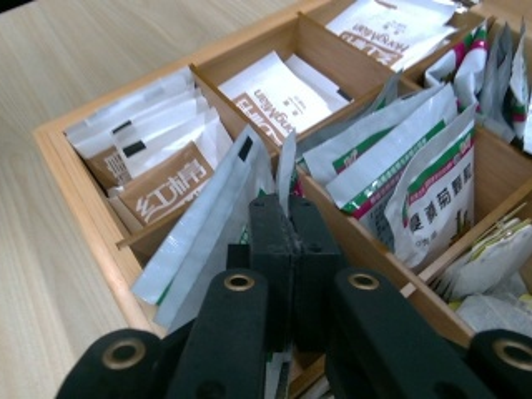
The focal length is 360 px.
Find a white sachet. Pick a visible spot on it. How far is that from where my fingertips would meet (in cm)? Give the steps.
Where the fingertips would meet: at (275, 220), depth ~ 11.2 cm
White sachet: at (206, 226), depth ~ 11.5 cm
Ahead = object depth - fingertip depth = 11.5 - 11.2 = 0.3 cm
Right of the fingertips ~ -2.1 cm
Down from the fingertips ~ 0.2 cm
Straight-line distance = sqrt(ahead**2 + right**2 + down**2) = sqrt(0.3**2 + (-2.1)**2 + 0.2**2) = 2.1 cm
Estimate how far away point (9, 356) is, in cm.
18.2
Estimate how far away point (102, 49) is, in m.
0.321
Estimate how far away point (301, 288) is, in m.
0.077
